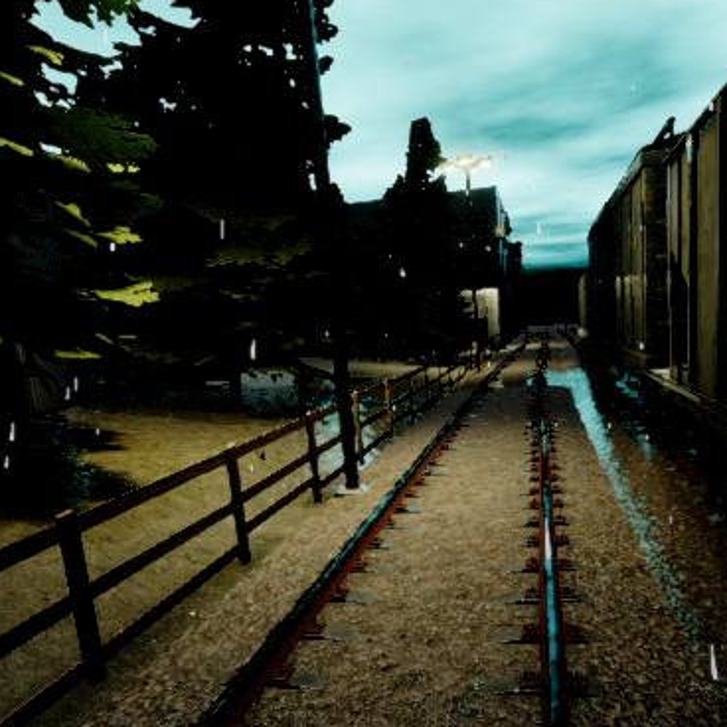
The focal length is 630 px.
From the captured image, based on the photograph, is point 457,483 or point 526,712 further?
point 457,483

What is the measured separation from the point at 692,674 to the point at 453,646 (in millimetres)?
1721

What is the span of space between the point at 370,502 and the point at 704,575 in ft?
15.3

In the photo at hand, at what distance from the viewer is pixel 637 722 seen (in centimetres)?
344

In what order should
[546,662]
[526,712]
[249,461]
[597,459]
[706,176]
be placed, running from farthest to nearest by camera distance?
[249,461] > [597,459] > [706,176] > [546,662] > [526,712]

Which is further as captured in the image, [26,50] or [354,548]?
[26,50]

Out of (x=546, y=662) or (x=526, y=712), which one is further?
(x=546, y=662)

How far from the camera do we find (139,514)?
8176 millimetres

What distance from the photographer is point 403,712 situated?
3847 millimetres

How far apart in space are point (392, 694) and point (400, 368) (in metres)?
27.4

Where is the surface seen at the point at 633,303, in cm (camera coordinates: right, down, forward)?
(501, -105, 1148)

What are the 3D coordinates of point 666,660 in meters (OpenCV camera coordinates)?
(2.19, 2.16, 4.14)

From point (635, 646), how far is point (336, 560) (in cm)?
294

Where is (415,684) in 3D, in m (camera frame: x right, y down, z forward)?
(0.37, 2.26, 4.15)

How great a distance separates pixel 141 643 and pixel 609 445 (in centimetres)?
901

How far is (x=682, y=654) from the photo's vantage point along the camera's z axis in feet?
13.9

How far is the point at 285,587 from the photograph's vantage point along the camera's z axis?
6186 millimetres

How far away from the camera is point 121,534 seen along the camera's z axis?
7.50m

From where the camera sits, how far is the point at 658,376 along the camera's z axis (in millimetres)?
9282

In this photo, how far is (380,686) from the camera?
4.18 m

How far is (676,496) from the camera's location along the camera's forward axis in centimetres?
772

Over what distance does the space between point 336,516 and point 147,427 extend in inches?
257

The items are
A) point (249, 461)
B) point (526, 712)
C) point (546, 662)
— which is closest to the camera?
point (526, 712)
